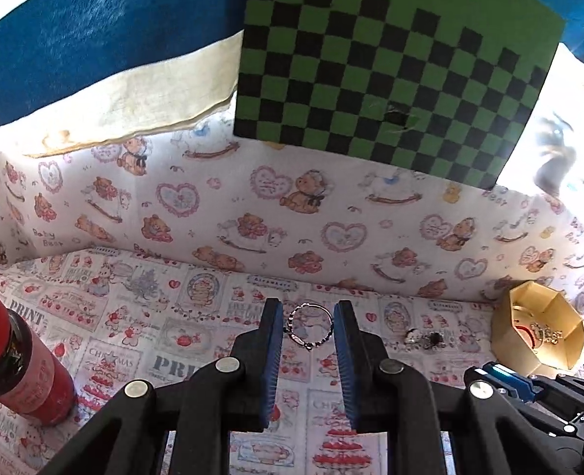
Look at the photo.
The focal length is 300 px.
[INFO] depth to the green checkered board @ (395, 65) (mm): 124
[INFO] the spot at (364, 141) depth from viewpoint (mm): 156
[INFO] d(the spot at (432, 307), the green checkered board @ (395, 65)) (mm): 226
[INFO] the spot at (93, 291) distance to camera (mm): 222
[INFO] further back: the spot at (162, 435) or the spot at (160, 40): spot at (160, 40)
[INFO] z offset the spot at (432, 307) from the spot at (531, 53) (mm): 164
[INFO] range the spot at (476, 137) to the spot at (364, 141) (mm): 69
